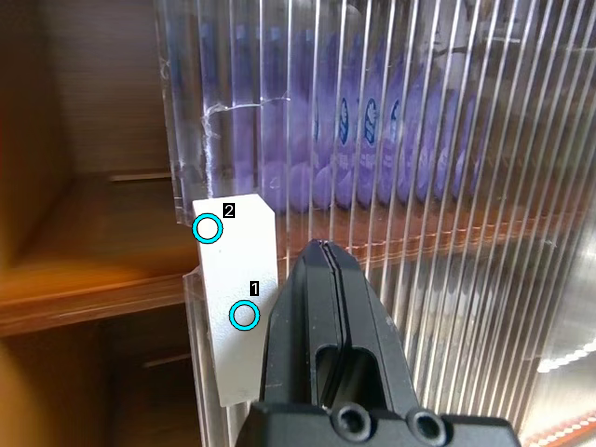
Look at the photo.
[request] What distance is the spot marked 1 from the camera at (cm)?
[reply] Roughly 8.8 centimeters.
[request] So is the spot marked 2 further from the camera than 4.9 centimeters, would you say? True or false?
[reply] True.
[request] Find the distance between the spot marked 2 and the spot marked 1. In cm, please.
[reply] Roughly 2.3 centimeters.
